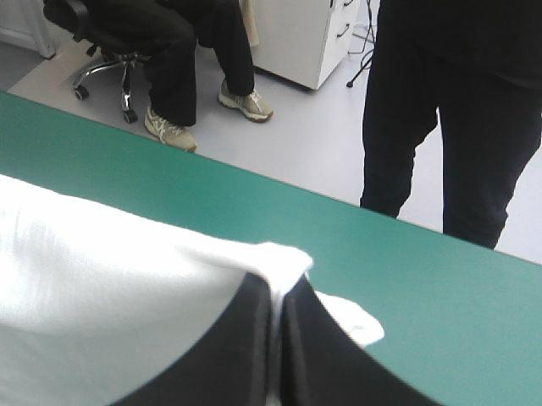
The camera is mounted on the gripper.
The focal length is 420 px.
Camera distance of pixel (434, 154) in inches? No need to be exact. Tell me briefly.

73 inches.

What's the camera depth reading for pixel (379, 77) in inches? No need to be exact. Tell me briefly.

Depth: 36 inches.

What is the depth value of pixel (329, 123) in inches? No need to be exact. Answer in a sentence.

That's 73 inches.

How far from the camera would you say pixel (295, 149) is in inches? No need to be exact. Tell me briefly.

Approximately 68 inches.

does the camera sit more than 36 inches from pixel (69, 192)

No

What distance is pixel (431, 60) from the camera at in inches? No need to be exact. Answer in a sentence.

Its depth is about 31 inches.

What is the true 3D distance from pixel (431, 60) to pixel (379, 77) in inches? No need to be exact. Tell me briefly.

6 inches

